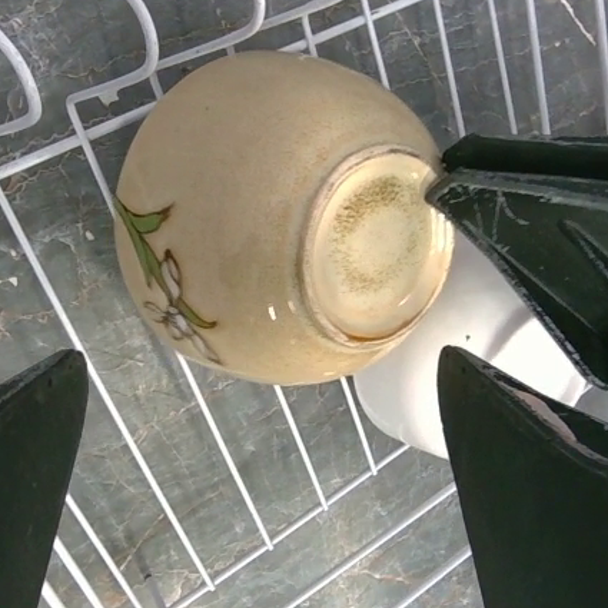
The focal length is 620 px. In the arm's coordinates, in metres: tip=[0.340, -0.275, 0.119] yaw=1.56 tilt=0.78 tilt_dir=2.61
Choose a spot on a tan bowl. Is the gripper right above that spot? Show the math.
Tan bowl: at (285, 238)
Going straight down, the gripper lands at: (215, 333)
Offset right in the picture ≈ 0.015 m
Offset up in the picture ≈ 0.028 m
Picture right, in the arm's axes = (cos(yaw), sin(yaw)) = (cos(1.56), sin(1.56)) = (0.011, 1.000)
Picture up, in the arm's axes = (-sin(yaw), cos(yaw)) = (-1.000, 0.011)
Move = offset right × picture right + offset up × picture up = 0.015 × (0.011, 1.000) + 0.028 × (-1.000, 0.011) = (-0.028, 0.015) m
New position = tip + move = (0.340, -0.275) + (-0.028, 0.015) = (0.312, -0.260) m
Length of the move = √((-0.028)² + 0.015²) = 0.032 m
Lined up (within 0.02 m)? 0.032 ≥ 0.02, so no
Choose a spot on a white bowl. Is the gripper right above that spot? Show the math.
White bowl: at (478, 319)
Going straight down, the gripper lands at: (215, 333)
Offset right in the picture ≈ 0.107 m
Offset up in the picture ≈ -0.013 m (measured parallel to the ground, though from here the point appears above the landing spot)
Picture right, in the arm's axes = (cos(yaw), sin(yaw)) = (cos(1.56), sin(1.56)) = (0.011, 1.000)
Picture up, in the arm's axes = (-sin(yaw), cos(yaw)) = (-1.000, 0.011)
Move = offset right × picture right + offset up × picture up = 0.107 × (0.011, 1.000) + (-0.013) × (-1.000, 0.011) = (0.014, 0.107) m
New position = tip + move = (0.340, -0.275) + (0.014, 0.107) = (0.354, -0.168) m
Length of the move = √(0.014² + 0.107²) = 0.108 m
Lined up (within 0.02 m)? 0.108 ≥ 0.02, so no
